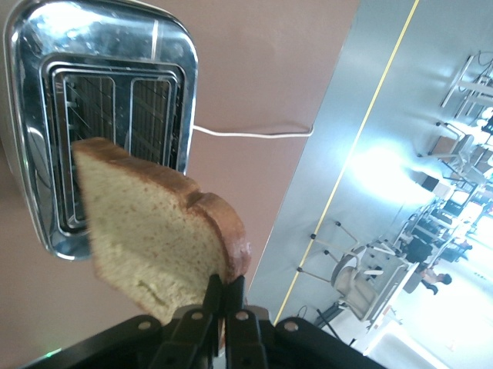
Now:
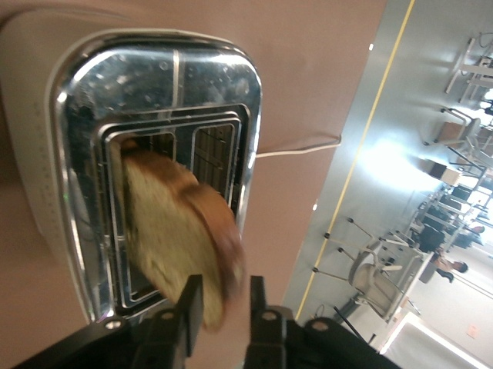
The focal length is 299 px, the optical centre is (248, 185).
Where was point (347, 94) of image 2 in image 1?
[319, 88]
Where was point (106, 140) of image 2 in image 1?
[53, 74]
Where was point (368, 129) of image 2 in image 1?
[360, 135]
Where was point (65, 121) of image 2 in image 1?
[17, 52]
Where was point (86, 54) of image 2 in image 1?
[37, 1]
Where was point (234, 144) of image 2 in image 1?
[171, 100]
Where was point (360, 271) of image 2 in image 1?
[342, 273]
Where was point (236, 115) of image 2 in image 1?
[173, 74]
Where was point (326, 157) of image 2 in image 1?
[296, 146]
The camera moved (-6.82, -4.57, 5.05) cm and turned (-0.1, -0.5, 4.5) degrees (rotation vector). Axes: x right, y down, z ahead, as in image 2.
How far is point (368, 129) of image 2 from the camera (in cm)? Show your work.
Same point in image 1: (360, 135)
Lens distortion: small
Without the rotation = (360, 135) rotated by (0.1, 0.5, -4.5) degrees = (359, 126)
Shift in x = 359 - 368 = -9 px, too small to triangulate
Estimated depth ~ 291.3 cm
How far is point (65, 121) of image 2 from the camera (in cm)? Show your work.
Same point in image 1: (17, 52)
Lens distortion: small
Without the rotation = (17, 52) rotated by (0.1, 0.5, -4.5) degrees = (11, 71)
Shift in x = 11 - 65 = -54 px
Pixels from centre = 11 - 248 = -237 px
Depth = (focal length * move right - pixels from centre * move ahead) / shift = (299 * (-6.82) - (-237) * 5.05) / (-54) = (-2039.18 - (-1196.85)) / (-54) = -842.33 / (-54) = 15.6 cm
